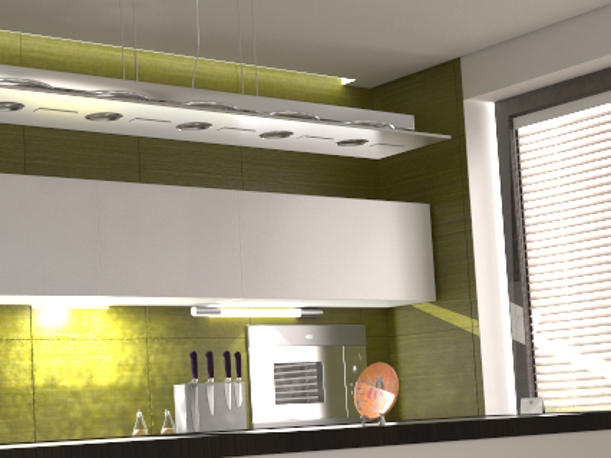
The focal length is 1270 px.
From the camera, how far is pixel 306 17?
4912mm

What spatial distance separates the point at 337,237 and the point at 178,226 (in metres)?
0.80

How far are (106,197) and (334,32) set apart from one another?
1.17 metres

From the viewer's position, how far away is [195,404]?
16.4 feet

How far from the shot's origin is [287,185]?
18.6 ft

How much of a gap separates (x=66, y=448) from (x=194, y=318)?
2.47 m

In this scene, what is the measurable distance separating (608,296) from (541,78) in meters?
0.93

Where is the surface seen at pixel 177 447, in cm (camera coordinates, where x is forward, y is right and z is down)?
(296, -30, 51)

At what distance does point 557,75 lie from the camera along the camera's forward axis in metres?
5.30

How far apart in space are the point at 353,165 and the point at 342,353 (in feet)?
2.88

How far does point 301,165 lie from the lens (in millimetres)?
5731

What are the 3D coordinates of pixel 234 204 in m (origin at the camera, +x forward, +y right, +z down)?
(5.04, -0.28, -0.10)

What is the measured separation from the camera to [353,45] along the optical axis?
17.5ft

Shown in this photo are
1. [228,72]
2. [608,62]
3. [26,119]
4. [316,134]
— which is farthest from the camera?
[228,72]

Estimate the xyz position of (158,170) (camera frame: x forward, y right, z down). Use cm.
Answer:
(524, -61, -24)

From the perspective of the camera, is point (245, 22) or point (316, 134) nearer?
point (316, 134)

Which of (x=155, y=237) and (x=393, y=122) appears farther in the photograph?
(x=155, y=237)

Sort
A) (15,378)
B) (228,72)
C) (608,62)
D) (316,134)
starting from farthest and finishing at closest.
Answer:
(228,72) → (608,62) → (15,378) → (316,134)

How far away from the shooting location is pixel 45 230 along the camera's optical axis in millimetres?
4487

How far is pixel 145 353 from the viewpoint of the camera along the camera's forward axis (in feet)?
16.6

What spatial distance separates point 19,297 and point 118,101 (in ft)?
4.87

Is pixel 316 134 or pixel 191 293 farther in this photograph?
pixel 191 293

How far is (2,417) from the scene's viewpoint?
4.63 m
